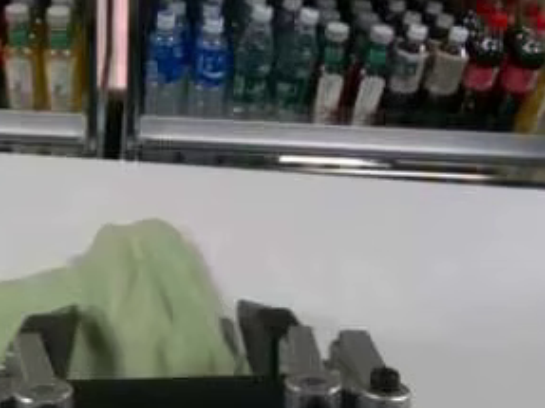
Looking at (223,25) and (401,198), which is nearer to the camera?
(401,198)

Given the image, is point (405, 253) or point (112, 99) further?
point (112, 99)

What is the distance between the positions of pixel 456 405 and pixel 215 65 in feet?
3.170

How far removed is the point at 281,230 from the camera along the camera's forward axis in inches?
9.60

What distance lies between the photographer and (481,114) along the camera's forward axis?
1.229 meters

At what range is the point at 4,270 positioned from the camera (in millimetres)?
197

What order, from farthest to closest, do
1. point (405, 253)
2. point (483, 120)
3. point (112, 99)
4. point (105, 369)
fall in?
1. point (483, 120)
2. point (112, 99)
3. point (405, 253)
4. point (105, 369)

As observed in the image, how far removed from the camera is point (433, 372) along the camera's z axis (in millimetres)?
197

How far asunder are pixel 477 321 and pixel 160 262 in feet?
0.359

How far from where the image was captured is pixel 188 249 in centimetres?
22.1

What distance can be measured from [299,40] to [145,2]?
274mm

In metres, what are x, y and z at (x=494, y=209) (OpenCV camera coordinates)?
(0.094, 0.003, 0.284)

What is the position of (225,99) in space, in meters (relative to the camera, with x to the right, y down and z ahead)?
(-0.091, -0.191, 1.149)

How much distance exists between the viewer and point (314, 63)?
1145 millimetres

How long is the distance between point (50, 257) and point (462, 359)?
13.9 centimetres

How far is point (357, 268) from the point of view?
0.233m

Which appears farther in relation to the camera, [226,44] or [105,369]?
[226,44]

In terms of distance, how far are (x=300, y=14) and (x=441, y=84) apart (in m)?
0.286

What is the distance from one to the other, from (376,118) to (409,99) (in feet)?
0.211

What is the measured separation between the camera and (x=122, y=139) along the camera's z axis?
3.515 ft

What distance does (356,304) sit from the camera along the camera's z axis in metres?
0.216

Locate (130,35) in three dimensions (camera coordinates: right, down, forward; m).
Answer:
(-0.227, -0.267, 0.969)

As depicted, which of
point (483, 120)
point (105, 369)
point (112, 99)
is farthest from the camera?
point (483, 120)
